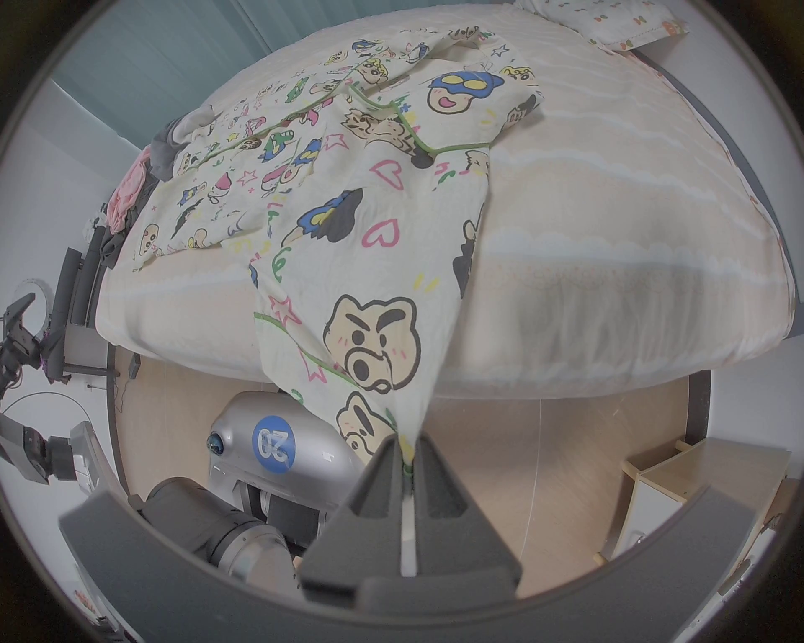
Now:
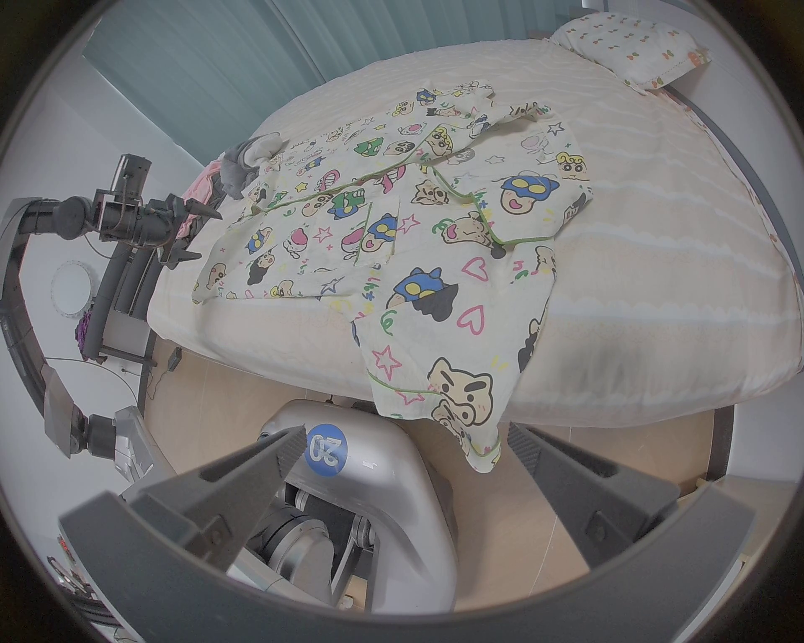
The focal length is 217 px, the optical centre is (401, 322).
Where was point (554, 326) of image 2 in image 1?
[507, 271]
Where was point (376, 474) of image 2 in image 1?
[333, 466]
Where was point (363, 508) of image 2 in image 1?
[325, 505]
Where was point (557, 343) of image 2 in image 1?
[514, 295]
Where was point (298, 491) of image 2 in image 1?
[260, 492]
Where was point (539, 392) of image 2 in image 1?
[493, 366]
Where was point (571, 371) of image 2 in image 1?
[537, 335]
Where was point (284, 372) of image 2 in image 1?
[202, 364]
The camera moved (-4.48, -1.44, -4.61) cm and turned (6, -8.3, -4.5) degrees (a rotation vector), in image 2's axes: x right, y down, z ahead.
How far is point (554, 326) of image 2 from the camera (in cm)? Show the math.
Match in image 1: (507, 271)
Lens distortion: too large to triangulate
Depth by eye ≈ 14.6 cm
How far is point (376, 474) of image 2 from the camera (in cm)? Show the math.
Match in image 1: (333, 466)
Lens distortion: too large to triangulate
Depth by eye ≈ 31.1 cm
